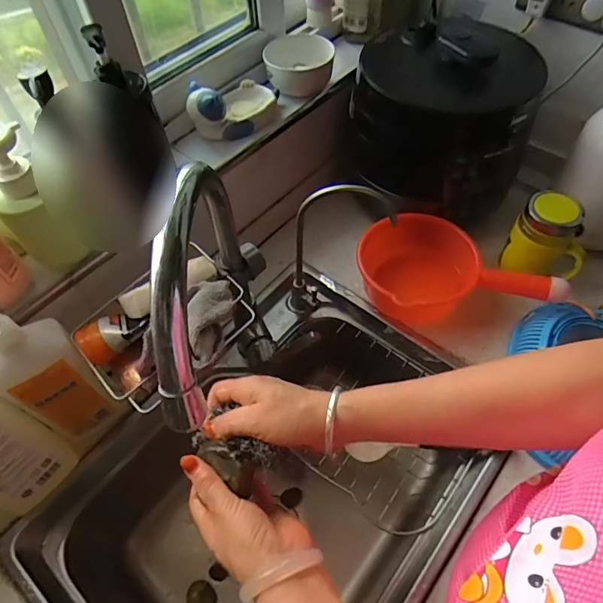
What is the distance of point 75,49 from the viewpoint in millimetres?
529

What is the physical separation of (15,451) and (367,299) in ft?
1.65

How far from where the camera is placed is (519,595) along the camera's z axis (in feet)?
0.84

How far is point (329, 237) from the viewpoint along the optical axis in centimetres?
77.7

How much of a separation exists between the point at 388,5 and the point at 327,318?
1.762 feet

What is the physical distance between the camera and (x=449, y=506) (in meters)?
0.57

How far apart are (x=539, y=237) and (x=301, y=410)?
1.474 feet

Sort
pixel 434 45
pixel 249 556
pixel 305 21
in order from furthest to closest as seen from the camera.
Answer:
1. pixel 305 21
2. pixel 434 45
3. pixel 249 556

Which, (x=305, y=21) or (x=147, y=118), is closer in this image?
(x=147, y=118)

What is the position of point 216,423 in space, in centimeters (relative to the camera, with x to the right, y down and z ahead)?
(-7.8, 11.3, 41.4)

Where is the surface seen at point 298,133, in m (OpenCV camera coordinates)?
(-0.005, -0.271, 0.720)

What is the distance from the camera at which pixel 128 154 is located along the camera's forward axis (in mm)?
555

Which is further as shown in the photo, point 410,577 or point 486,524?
point 410,577

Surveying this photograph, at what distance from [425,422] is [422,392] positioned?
0.02 meters

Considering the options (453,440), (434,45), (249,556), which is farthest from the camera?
(434,45)

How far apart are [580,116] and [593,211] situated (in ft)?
0.70

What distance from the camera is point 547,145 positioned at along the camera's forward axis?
2.704 ft

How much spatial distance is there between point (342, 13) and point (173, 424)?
758 millimetres

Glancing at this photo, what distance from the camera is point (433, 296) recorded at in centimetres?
75.9

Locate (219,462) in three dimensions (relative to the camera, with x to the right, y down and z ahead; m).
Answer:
(-0.072, 0.141, 0.392)

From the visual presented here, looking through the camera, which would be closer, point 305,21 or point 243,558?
point 243,558

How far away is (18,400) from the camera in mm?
480

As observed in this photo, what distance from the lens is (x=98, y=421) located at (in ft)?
1.92
